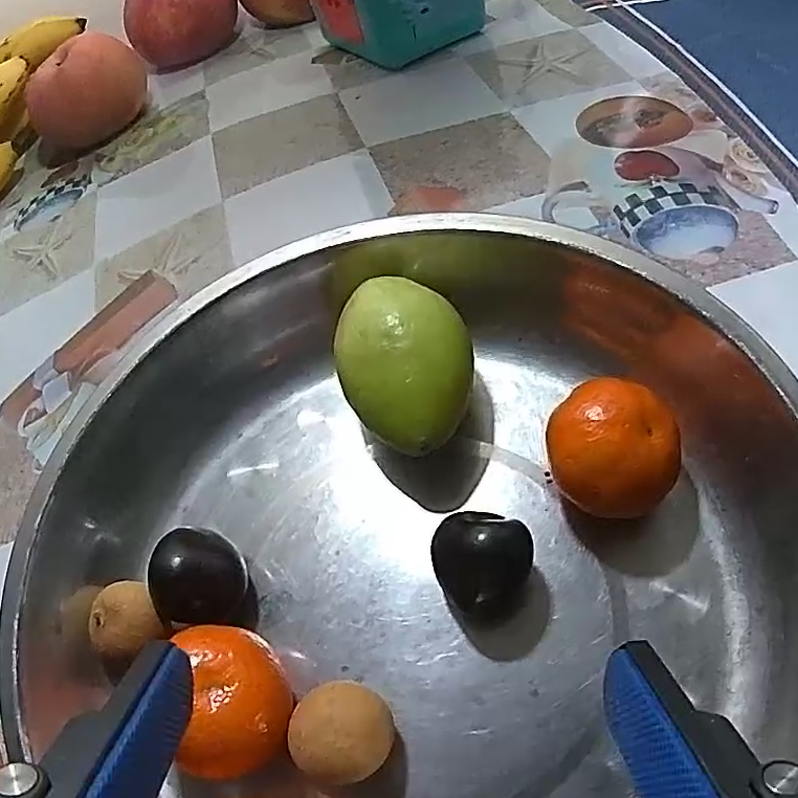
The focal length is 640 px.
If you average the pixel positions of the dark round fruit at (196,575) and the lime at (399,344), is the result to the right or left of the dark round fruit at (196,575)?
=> right
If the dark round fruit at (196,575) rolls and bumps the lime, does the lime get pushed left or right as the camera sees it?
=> right
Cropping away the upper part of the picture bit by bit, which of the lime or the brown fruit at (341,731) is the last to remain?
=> the brown fruit
